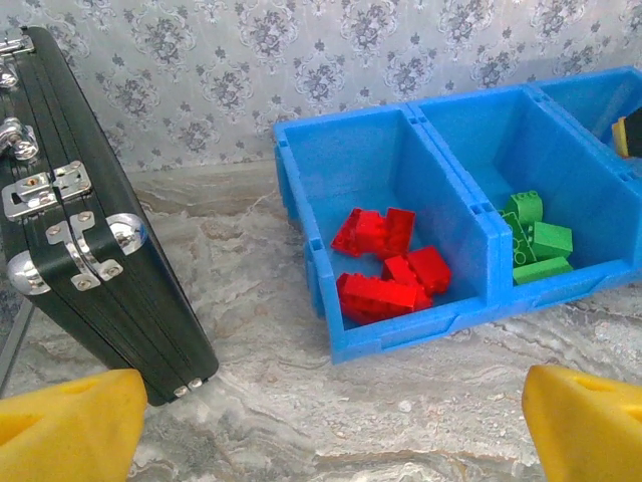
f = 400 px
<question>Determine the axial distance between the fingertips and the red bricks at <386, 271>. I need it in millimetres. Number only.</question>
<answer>279</answer>
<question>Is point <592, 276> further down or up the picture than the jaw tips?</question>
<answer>up</answer>
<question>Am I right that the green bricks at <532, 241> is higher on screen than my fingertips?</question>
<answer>yes</answer>
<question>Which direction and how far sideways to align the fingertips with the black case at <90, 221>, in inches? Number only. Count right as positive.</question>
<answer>-4.7</answer>
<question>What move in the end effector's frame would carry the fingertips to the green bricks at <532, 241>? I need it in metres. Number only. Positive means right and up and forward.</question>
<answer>0.214, -0.107, 0.308</answer>
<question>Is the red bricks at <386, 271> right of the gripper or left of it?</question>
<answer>right</answer>
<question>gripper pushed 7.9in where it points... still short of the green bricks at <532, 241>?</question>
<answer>yes</answer>
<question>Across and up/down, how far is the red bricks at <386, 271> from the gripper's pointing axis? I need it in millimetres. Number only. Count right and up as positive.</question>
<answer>57, -127</answer>
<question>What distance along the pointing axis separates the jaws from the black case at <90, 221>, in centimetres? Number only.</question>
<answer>11.0</answer>
